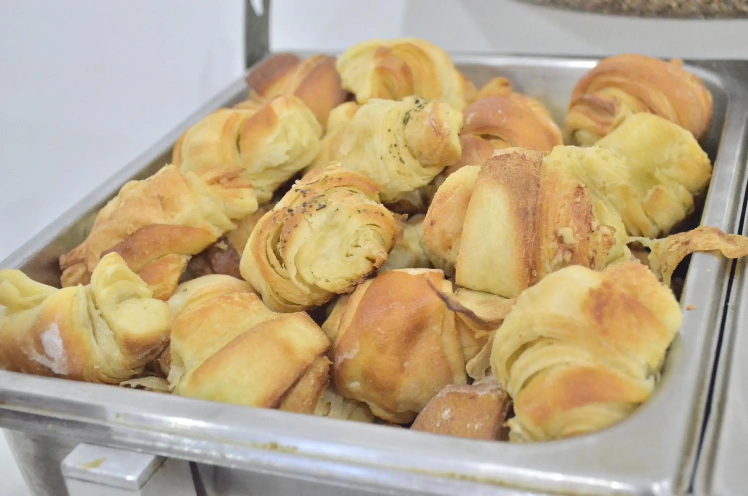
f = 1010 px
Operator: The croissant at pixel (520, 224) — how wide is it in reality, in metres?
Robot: Approximately 0.079 m.
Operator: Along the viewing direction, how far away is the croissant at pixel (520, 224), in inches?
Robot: Approximately 15.6 in.
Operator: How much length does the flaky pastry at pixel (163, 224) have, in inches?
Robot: Approximately 3.8 in.
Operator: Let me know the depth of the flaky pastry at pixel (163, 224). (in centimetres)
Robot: Approximately 46.7 cm.
